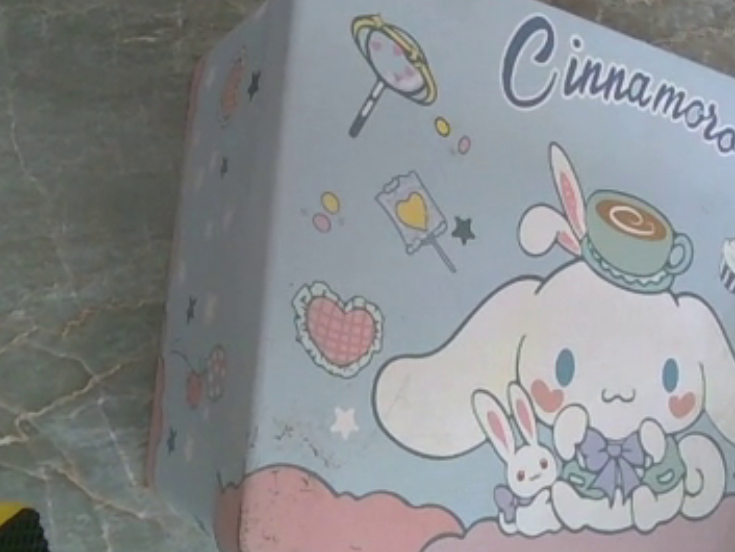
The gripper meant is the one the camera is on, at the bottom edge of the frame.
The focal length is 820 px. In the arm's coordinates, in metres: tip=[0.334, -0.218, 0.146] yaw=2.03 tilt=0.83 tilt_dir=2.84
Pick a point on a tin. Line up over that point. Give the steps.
Tin: at (517, 280)
Going straight down, the gripper lands at: (246, 475)
Error right in the image ≈ 0.059 m
Error up in the image ≈ 0.036 m
Image right, in the arm's axes = (cos(yaw), sin(yaw)) = (cos(2.03), sin(2.03)) = (-0.443, 0.896)
Image up, in the arm's axes = (-sin(yaw), cos(yaw)) = (-0.896, -0.443)
Move = error right × image right + error up × image up = 0.059 × (-0.443, 0.896) + 0.036 × (-0.896, -0.443) = (-0.058, 0.037) m
Target = tip + move = (0.334, -0.218) + (-0.058, 0.037) = (0.276, -0.181) m
Length of the move = √((-0.058)² + 0.037²) = 0.069 m
Lined up to begin with (within 0.02 m)? 0.069 ≥ 0.02, so no
